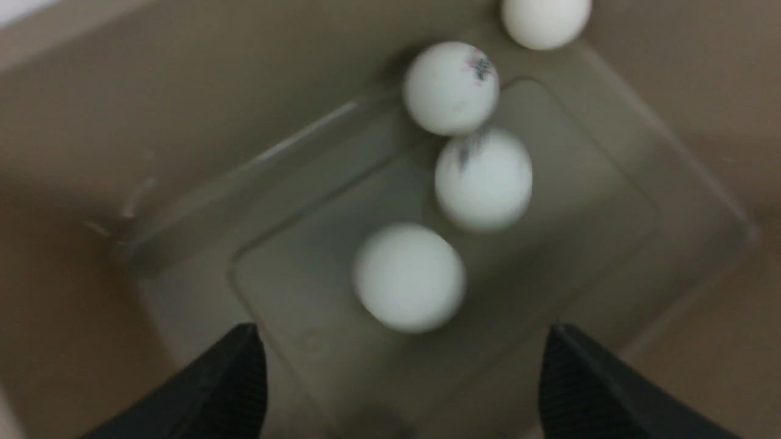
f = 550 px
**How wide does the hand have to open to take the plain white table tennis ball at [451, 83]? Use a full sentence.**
The breadth of the plain white table tennis ball at [451, 83] is about 4.1 centimeters.

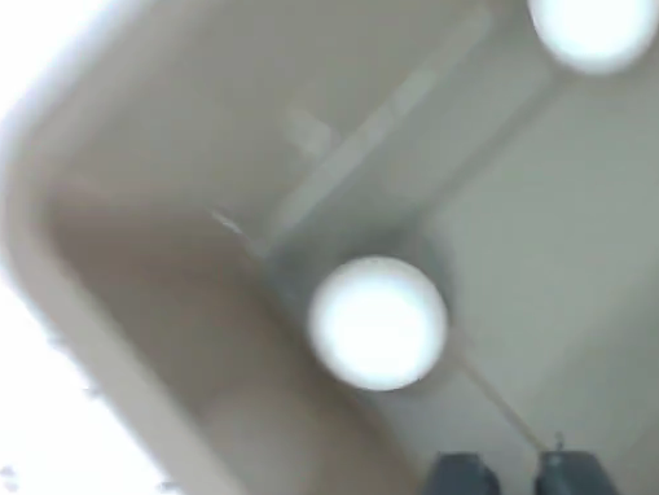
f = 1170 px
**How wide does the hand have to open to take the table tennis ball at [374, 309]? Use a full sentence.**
The breadth of the table tennis ball at [374, 309] is about 3.8 centimeters.

